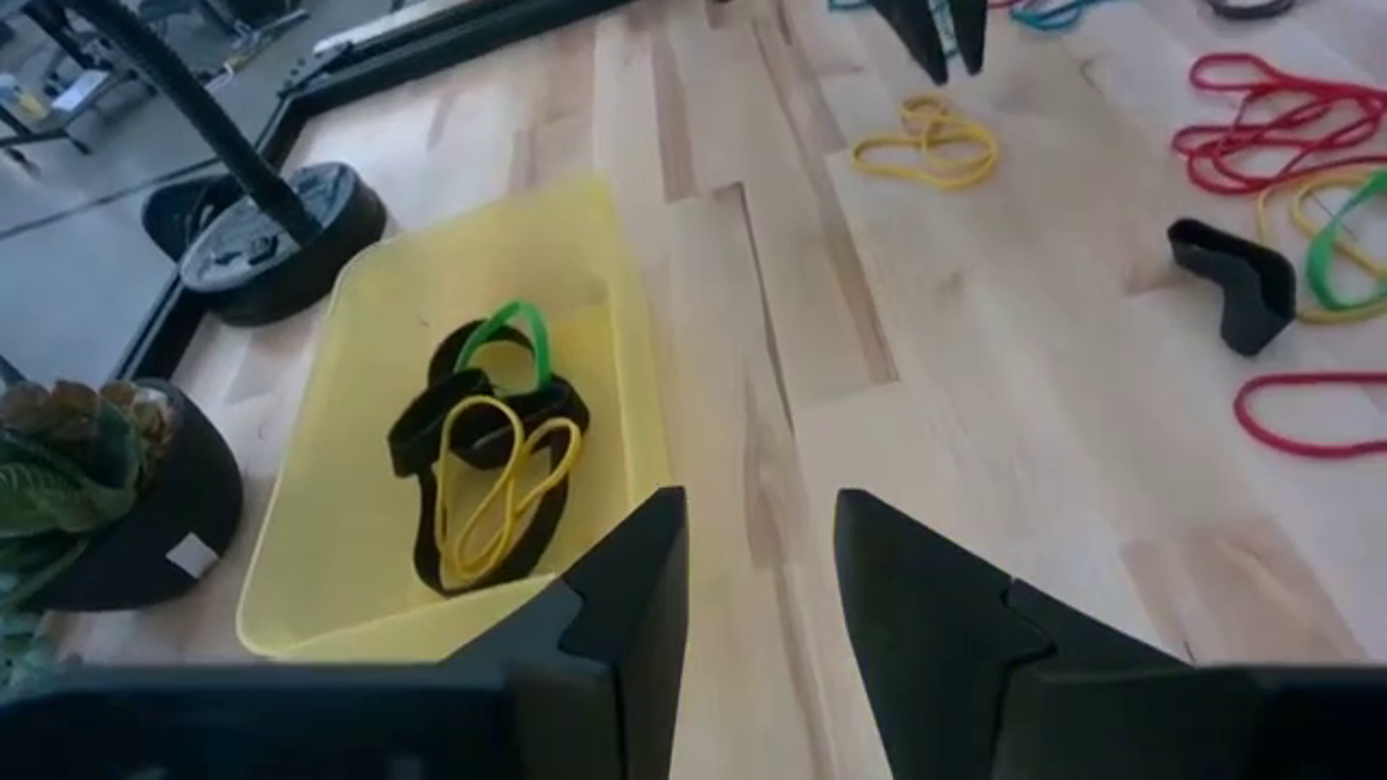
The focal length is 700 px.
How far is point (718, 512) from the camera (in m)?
0.256
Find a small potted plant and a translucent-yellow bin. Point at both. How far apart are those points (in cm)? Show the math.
Small potted plant: pixel (118, 464), depth ≈ 25.7 cm
Translucent-yellow bin: pixel (339, 605), depth ≈ 23.2 cm
Difference in the image plane ≈ 10.5 cm
Depth difference = 25.7 − 23.2 = 2.5 cm
Straight-line distance = √(difference in the image plane² + depth difference²) = √(10.5² + 2.5²) = 10.8 cm
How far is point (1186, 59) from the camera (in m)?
0.328
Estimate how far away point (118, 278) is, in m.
2.528
